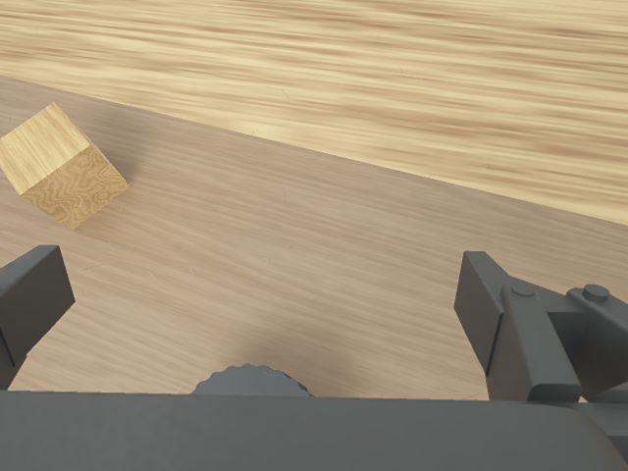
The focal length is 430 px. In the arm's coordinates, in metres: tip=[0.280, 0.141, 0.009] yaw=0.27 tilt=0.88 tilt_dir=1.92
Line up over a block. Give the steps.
Block: at (59, 168)
Spot straight below the gripper: (301, 335)
Gap right in the picture ≈ -0.108 m
Gap up in the picture ≈ 0.068 m
Picture right, in the arm's axes = (cos(yaw), sin(yaw)) = (cos(0.27), sin(0.27)) = (0.964, 0.267)
Picture up, in the arm's axes = (-sin(yaw), cos(yaw)) = (-0.267, 0.964)
Move = gap right × picture right + gap up × picture up = -0.108 × (0.964, 0.267) + 0.068 × (-0.267, 0.964) = (-0.122, 0.037) m
Target = tip + move = (0.280, 0.141) + (-0.122, 0.037) = (0.158, 0.178) m
Distance to move = √((-0.122)² + 0.037²) = 0.127 m
Lined up already (within 0.02 m)? 0.127 ≥ 0.02, so no
